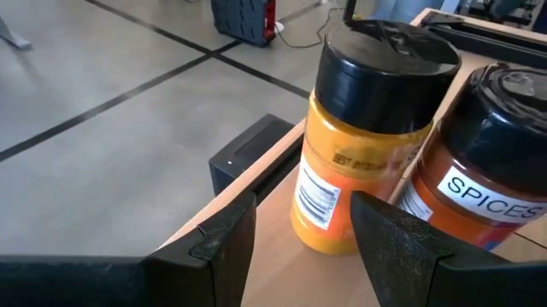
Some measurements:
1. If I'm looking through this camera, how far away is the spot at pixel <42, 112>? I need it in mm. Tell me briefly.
The distance between the lens and the spot at pixel <42, 112> is 1549 millimetres.
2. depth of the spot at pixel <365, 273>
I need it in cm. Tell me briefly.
In camera coordinates, the spot at pixel <365, 273> has a depth of 14.7 centimetres.
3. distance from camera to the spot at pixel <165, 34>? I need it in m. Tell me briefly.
The spot at pixel <165, 34> has a depth from the camera of 2.322 metres.
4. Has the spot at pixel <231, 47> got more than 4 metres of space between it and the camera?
No
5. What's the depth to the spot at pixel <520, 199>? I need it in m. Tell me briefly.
The range from the camera to the spot at pixel <520, 199> is 0.088 metres.
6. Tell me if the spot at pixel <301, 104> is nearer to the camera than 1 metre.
No
